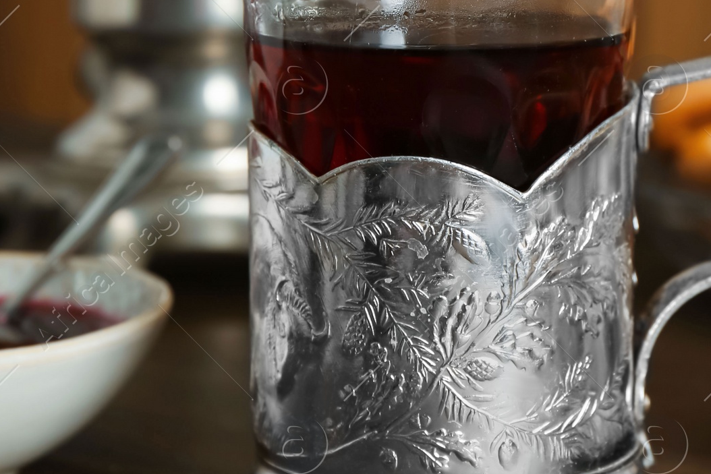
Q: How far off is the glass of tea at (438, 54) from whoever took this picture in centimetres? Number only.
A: 42.1
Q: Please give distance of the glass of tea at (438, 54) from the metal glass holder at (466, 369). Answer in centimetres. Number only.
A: 5.4
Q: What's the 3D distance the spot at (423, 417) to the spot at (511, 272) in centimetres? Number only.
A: 2.9
